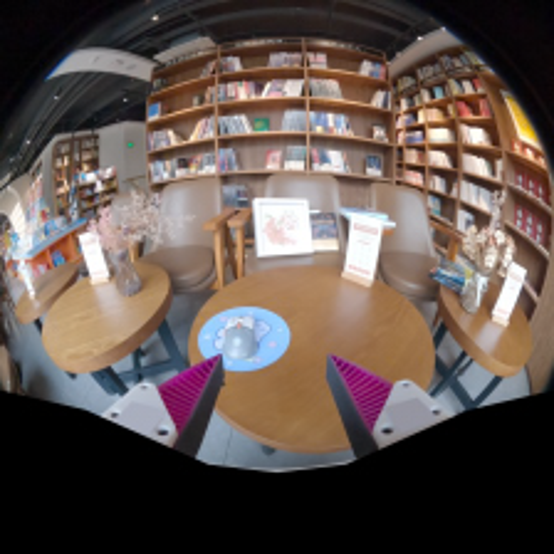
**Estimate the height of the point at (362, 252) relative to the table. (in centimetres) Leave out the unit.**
9.9

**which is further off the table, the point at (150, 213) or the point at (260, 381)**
point at (150, 213)

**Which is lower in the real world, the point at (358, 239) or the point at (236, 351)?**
point at (236, 351)

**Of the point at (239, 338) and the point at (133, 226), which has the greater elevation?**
point at (133, 226)

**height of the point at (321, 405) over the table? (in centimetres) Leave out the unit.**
0.0

